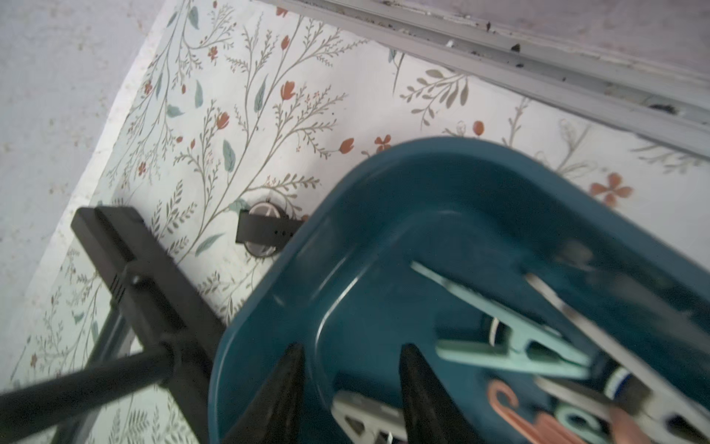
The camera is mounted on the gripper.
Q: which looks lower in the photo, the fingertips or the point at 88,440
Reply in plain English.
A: In the photo, the point at 88,440 appears lower than the fingertips.
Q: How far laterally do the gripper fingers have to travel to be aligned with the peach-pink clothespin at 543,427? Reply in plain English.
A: The off-center distance of the peach-pink clothespin at 543,427 from the gripper centerline is 0.084 m right.
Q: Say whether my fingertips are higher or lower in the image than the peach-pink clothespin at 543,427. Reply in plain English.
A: The fingertips are higher in the image.
